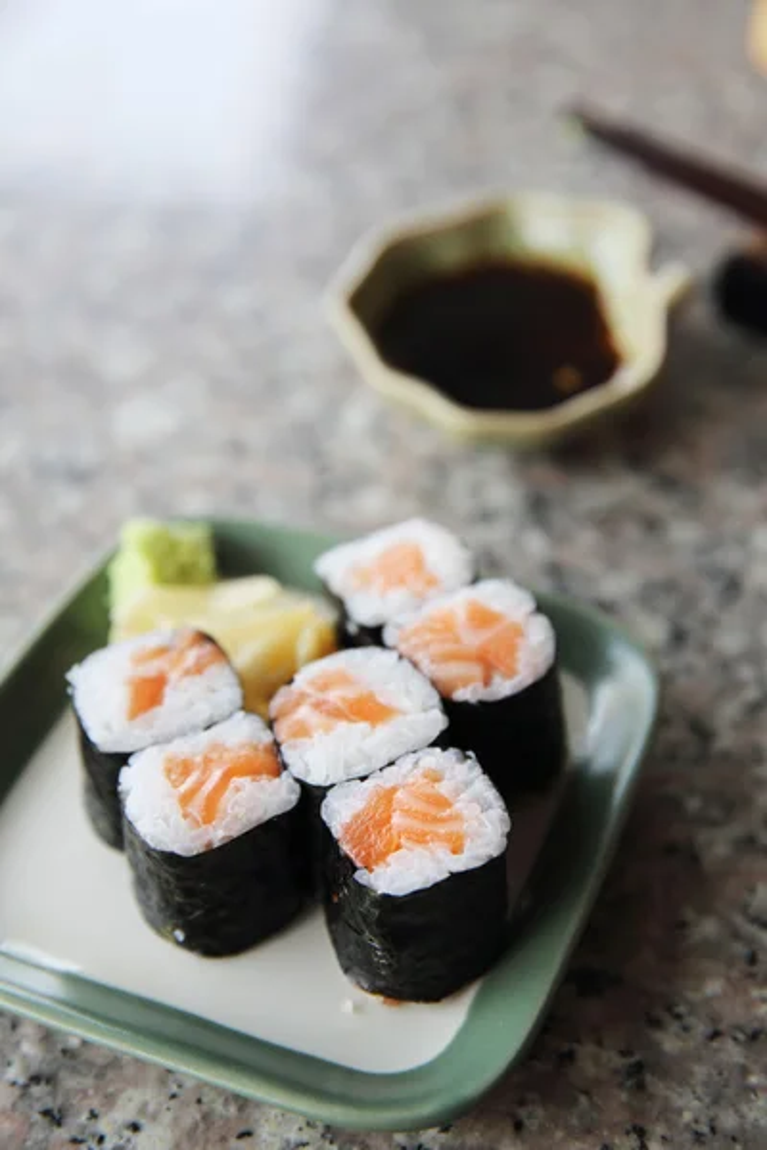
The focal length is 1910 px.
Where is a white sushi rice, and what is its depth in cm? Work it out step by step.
Pixel: (428, 857)
Edge pixels: (332, 834), (505, 809)
Apparent size = sqrt((505 - 332)^2 + (834 - 809)^2) = 175 px
Real size ≈ 2.6 cm
Distance = focal length * real size / apparent size = 1910 * 2.6 / 175 = 28.4 cm
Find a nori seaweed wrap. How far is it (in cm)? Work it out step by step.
Pixel: (417, 876)
Edge pixels: (409, 999), (426, 750)
Apparent size = sqrt((426 - 409)^2 + (999 - 750)^2) = 250 px
Real size ≈ 3.7 cm
Distance = focal length * real size / apparent size = 1910 * 3.7 / 250 = 28.3 cm
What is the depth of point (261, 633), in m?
0.32
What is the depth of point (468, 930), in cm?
28.5
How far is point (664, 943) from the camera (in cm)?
30.8
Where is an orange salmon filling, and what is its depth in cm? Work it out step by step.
Pixel: (463, 646)
Edge pixels: (397, 644), (520, 643)
Apparent size = sqrt((520 - 397)^2 + (644 - 643)^2) = 123 px
Real size ≈ 2.0 cm
Distance = focal length * real size / apparent size = 1910 * 2.0 / 123 = 31.1 cm
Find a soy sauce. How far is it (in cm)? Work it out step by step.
Pixel: (501, 334)
Edge pixels: (376, 330), (612, 340)
Apparent size = sqrt((612 - 376)^2 + (340 - 330)^2) = 236 px
Real size ≈ 5.2 cm
Distance = focal length * real size / apparent size = 1910 * 5.2 / 236 = 42.1 cm
